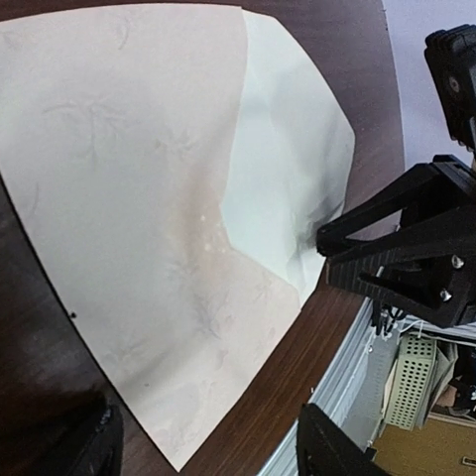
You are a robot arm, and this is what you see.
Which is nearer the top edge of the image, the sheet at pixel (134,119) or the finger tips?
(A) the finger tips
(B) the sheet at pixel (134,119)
B

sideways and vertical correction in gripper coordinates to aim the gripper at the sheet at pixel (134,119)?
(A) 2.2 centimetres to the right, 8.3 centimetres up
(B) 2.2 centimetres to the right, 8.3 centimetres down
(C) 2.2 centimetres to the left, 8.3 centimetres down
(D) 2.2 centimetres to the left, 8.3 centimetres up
D

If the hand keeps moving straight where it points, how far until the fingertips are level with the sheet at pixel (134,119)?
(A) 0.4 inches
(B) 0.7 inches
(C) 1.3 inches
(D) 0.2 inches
C

